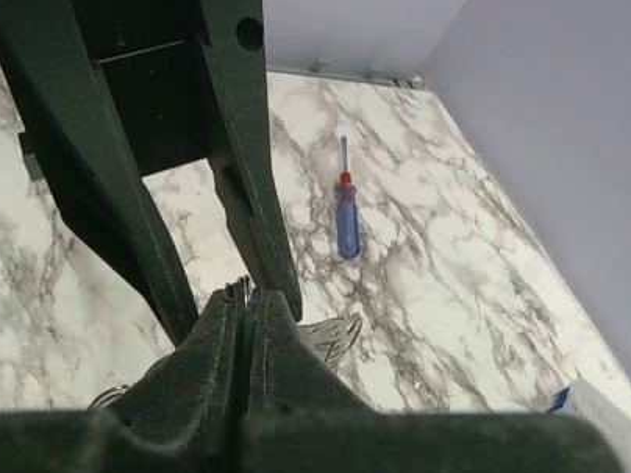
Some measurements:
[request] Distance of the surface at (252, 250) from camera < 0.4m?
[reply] Yes.
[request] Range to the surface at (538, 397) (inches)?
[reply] Approx. 25.9in.
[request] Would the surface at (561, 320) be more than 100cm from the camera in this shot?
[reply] No.
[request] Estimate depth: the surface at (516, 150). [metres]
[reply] Approx. 0.879m.
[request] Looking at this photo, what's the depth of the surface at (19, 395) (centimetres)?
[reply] Approx. 42.8cm.
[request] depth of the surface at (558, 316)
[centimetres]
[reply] Approx. 76.0cm.
